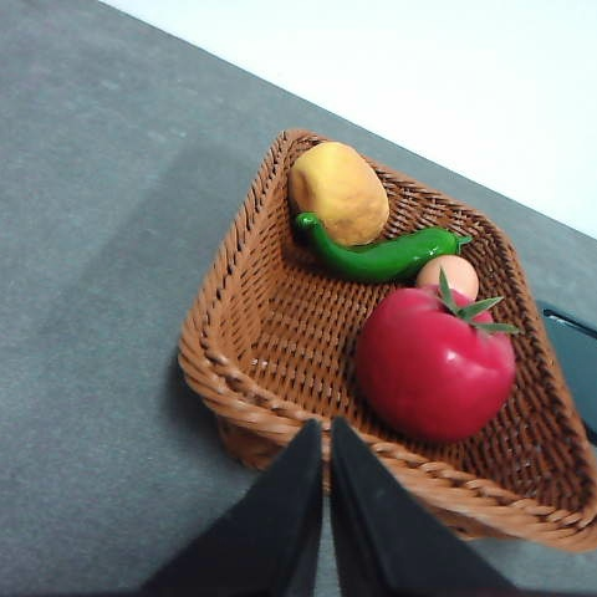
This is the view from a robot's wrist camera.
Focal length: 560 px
With the gripper at the image centre, which of its sides is more likely to bump the tomato near (x=437, y=373), left or right?
right

Does the tomato near (x=437, y=373) lie within pixel columns width / 2 to width?
yes

